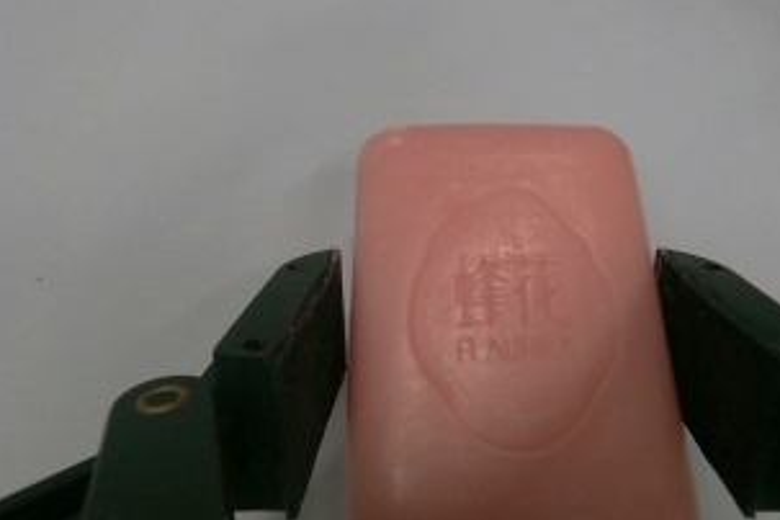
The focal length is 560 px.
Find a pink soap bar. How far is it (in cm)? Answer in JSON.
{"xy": [518, 459], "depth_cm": 7.2}
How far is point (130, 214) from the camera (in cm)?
12.6
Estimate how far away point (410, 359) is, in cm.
7.6
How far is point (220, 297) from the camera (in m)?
0.12
